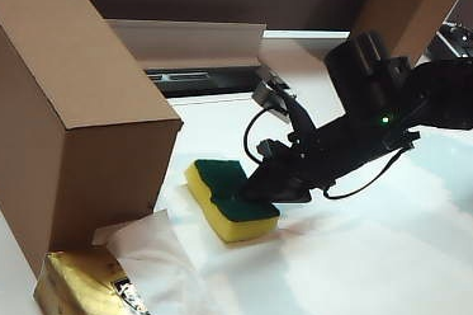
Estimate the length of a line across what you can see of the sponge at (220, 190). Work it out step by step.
Real span ≈ 10.9 cm
Edge pixels: (197, 161), (258, 235)
Span in the image = sqrt((258 - 197)^2 + (235 - 161)^2) = 96 px
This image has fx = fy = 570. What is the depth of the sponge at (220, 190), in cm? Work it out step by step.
Distance from the camera = focal length * real span / span in the image = 570 * 10.9 / 96 = 64.7 cm
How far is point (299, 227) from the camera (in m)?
0.686
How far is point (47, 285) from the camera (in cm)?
45.0
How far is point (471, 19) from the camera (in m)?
1.393
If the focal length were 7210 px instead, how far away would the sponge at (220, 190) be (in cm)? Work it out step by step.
Distance from the camera = focal length * real span / span in the image = 7210 * 10.9 / 96 = 818.6 cm
